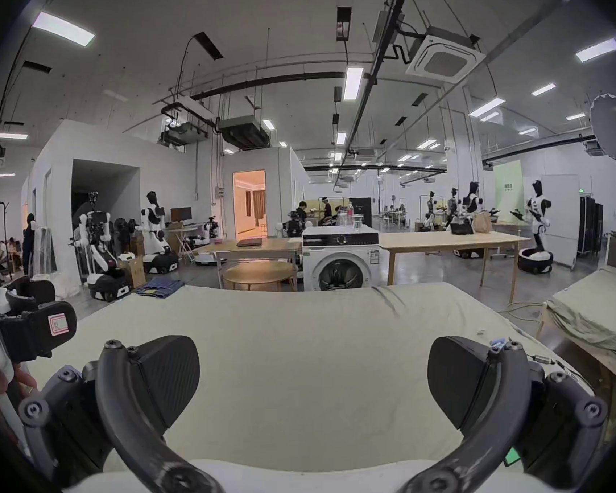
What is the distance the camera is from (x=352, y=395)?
42.8cm

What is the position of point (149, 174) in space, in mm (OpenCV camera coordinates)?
(-3977, -1742, 3973)

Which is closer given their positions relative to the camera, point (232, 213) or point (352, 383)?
point (352, 383)

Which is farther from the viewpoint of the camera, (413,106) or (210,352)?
(413,106)

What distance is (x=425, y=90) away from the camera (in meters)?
5.008

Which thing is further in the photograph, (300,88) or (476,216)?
(300,88)

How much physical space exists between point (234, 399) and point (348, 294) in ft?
2.582

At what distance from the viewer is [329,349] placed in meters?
0.627

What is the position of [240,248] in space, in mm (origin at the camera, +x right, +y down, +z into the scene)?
(-580, 18, 1706)

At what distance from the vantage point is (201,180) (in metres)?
5.610

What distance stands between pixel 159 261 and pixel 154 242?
1.345 ft

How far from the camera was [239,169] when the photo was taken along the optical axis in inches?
245.27

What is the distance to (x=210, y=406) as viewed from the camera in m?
0.373

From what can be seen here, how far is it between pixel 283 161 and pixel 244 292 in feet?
19.246

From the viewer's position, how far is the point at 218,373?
499 mm

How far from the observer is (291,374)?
517 millimetres

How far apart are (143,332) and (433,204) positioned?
7.008 metres

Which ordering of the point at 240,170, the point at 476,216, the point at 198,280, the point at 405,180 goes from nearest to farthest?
1. the point at 476,216
2. the point at 198,280
3. the point at 240,170
4. the point at 405,180

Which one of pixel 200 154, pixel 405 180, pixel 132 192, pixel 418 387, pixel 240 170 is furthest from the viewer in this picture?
pixel 405 180

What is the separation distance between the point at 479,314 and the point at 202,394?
1067mm

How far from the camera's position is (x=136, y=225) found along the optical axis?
314.4 cm

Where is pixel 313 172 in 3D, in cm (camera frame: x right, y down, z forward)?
(19.7, -295.6, 790.2)

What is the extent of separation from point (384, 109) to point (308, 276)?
845.4 centimetres
